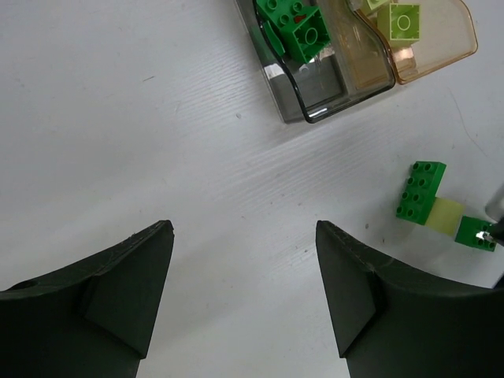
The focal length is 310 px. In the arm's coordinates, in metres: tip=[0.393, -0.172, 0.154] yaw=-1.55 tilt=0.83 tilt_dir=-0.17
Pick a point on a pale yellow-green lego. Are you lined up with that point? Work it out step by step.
Pale yellow-green lego: at (405, 21)
Going straight down, the gripper lands at: (218, 199)
Gap right in the image ≈ 0.169 m
Gap up in the image ≈ 0.161 m
Image right, in the arm's axes = (cos(yaw), sin(yaw)) = (cos(-1.55), sin(-1.55)) = (0.021, -1.000)
Image up, in the arm's axes = (-sin(yaw), cos(yaw)) = (1.000, 0.021)
Move = gap right × image right + gap up × image up = 0.169 × (0.021, -1.000) + 0.161 × (1.000, 0.021) = (0.165, -0.166) m
Target = tip + move = (0.393, -0.172) + (0.165, -0.166) = (0.558, -0.338) m
Length of the move = √(0.165² + (-0.166)²) = 0.234 m
Lined up (within 0.02 m)? 0.234 ≥ 0.02, so no
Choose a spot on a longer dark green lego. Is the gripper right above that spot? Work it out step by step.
Longer dark green lego: at (420, 190)
Going straight down, the gripper lands at: (218, 199)
Gap right in the image ≈ 0.199 m
Gap up in the image ≈ 0.005 m
Image right, in the arm's axes = (cos(yaw), sin(yaw)) = (cos(-1.55), sin(-1.55)) = (0.021, -1.000)
Image up, in the arm's axes = (-sin(yaw), cos(yaw)) = (1.000, 0.021)
Move = gap right × image right + gap up × image up = 0.199 × (0.021, -1.000) + 0.005 × (1.000, 0.021) = (0.009, -0.199) m
Target = tip + move = (0.393, -0.172) + (0.009, -0.199) = (0.402, -0.371) m
Length of the move = √(0.009² + (-0.199)²) = 0.199 m
Lined up (within 0.02 m)? 0.199 ≥ 0.02, so no
